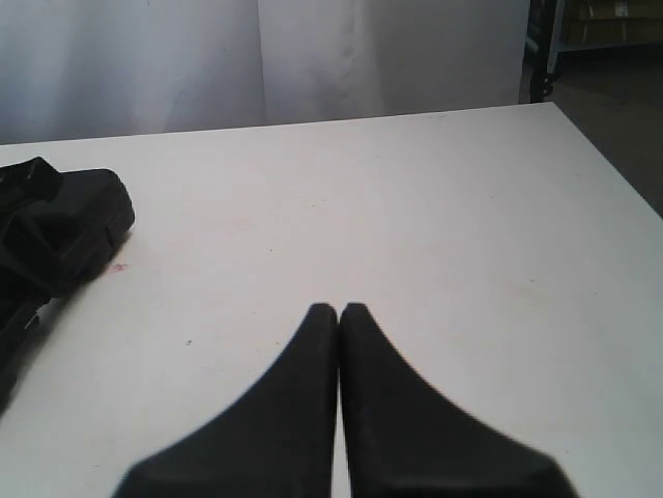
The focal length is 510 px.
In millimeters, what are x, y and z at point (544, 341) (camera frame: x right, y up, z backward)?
(143, -76, -343)

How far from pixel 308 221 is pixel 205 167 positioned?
0.590 feet

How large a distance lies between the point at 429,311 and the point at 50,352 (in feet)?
0.910

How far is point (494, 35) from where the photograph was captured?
30.31 inches

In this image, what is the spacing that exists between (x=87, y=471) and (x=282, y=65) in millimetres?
593

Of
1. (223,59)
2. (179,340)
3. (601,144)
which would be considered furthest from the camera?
(601,144)

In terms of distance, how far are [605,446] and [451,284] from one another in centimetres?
14.9

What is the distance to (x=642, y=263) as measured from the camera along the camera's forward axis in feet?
1.308

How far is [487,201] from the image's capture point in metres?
0.489

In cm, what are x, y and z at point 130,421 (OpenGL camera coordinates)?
(-12.4, -12.0, -31.9)

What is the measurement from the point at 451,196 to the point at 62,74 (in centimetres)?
62.2

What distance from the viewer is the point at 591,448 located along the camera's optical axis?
0.280 meters

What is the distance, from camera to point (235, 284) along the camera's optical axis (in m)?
0.419

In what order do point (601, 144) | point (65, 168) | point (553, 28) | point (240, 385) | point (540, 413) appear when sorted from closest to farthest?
point (540, 413), point (240, 385), point (65, 168), point (553, 28), point (601, 144)

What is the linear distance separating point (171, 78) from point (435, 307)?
22.94 inches

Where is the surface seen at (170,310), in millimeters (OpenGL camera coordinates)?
(-125, -65, -399)

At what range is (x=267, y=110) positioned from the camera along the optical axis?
78.9 centimetres

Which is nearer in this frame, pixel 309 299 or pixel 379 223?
pixel 309 299

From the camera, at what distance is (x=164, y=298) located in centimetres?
41.3

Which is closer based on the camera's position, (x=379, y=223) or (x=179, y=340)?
(x=179, y=340)

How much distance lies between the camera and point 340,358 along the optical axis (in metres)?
0.102

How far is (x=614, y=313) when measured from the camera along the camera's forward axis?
1.176 ft
